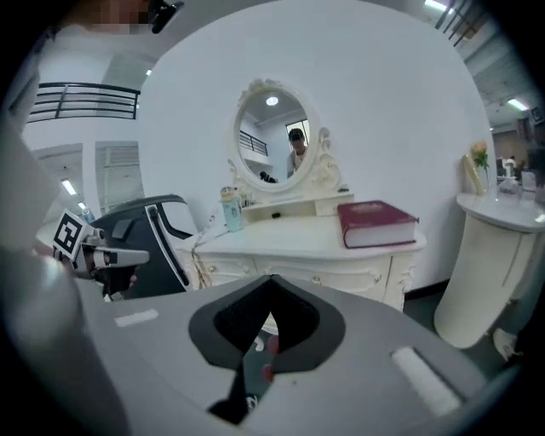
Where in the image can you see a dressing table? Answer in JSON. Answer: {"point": [314, 243]}
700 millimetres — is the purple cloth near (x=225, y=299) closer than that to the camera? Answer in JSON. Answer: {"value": null}
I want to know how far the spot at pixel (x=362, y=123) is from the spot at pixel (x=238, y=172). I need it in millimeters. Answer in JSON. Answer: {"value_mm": 745}
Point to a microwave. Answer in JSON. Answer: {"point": null}
